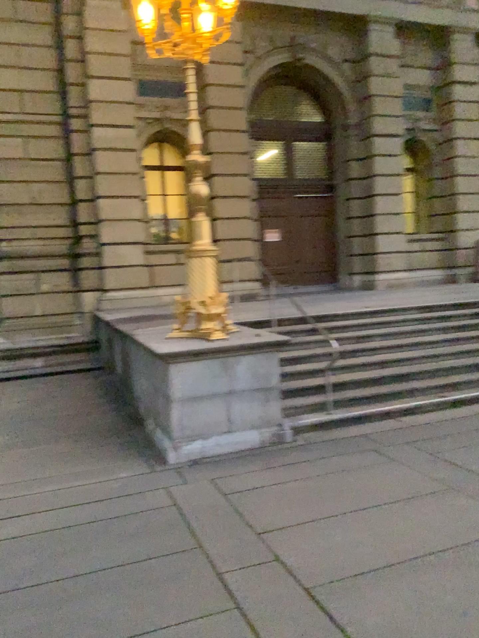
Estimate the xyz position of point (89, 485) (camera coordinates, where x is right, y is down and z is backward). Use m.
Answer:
(-1.31, 1.53, -4.68)

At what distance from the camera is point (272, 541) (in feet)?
11.7

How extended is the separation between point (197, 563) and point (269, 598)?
1.92 ft

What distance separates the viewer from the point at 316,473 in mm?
4691

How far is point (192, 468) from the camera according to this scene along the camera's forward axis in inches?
196

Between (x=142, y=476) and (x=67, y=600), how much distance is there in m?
1.85

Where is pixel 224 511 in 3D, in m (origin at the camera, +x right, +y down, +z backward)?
(-0.11, 1.53, -4.07)

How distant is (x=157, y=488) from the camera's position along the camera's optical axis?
4570mm

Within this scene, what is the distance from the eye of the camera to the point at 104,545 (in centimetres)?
362

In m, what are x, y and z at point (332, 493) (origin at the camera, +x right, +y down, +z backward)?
(0.75, 1.46, -4.27)

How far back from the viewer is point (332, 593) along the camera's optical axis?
2953 millimetres

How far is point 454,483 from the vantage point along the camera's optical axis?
14.0 ft

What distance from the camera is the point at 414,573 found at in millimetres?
3086

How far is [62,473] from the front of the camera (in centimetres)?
497
